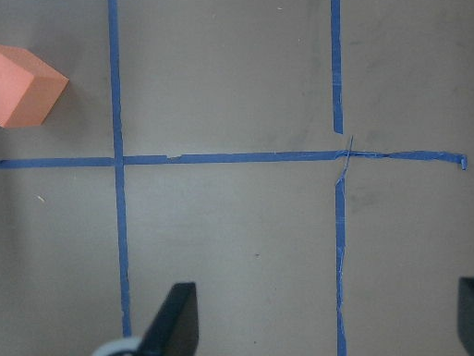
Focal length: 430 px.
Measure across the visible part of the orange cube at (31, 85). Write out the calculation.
True size: about 7.7 cm
Endpoints: (31, 54), (31, 125)
Size in pixels = 125 - 54 = 71 px
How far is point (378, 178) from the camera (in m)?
0.465
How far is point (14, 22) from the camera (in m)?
0.476
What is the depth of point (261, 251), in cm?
47.8
